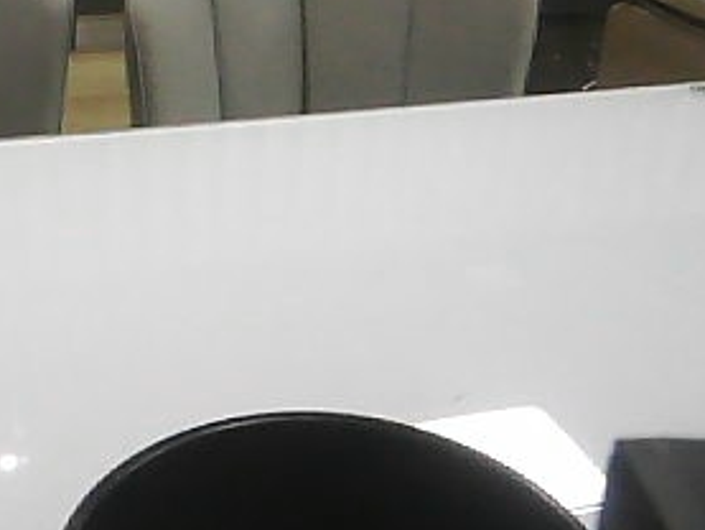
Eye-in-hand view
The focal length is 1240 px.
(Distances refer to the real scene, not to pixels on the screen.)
How far is the spot at (212, 82) away from the spot at (459, 80)? Answer in a sentence. The Euclidean distance from the spot at (212, 82) to the spot at (459, 80) measures 28.2cm.
Does the spot at (349, 8) or the spot at (59, 179) sit farther from the camera? Answer in a sentence. Depth comparison of the spot at (349, 8) and the spot at (59, 179): the farther is the spot at (349, 8).
At what distance from the camera does the spot at (596, 238) appear? Answer in a sentence. The distance between the lens and the spot at (596, 238) is 82.0cm.
Camera distance of the spot at (459, 80)? Answer in a sentence. From where the picture was taken, the spot at (459, 80) is about 142.5cm away.
Of the spot at (212, 82) and the spot at (576, 523), which has the smaller depth? Answer in a sentence. Measured from the camera, the closer of the spot at (212, 82) and the spot at (576, 523) is the spot at (576, 523).
I need to know if the spot at (306, 475) is closer than 20cm to the camera. nope
